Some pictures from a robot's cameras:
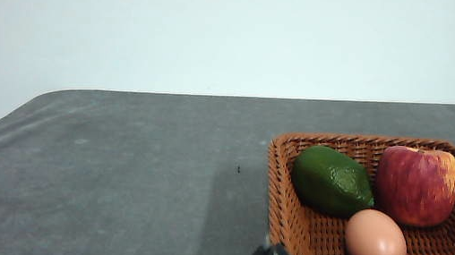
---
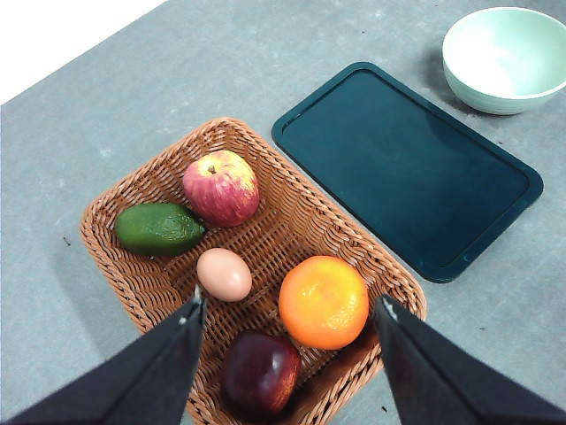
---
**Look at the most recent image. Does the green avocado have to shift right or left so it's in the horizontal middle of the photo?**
Right

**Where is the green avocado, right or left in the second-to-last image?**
Right

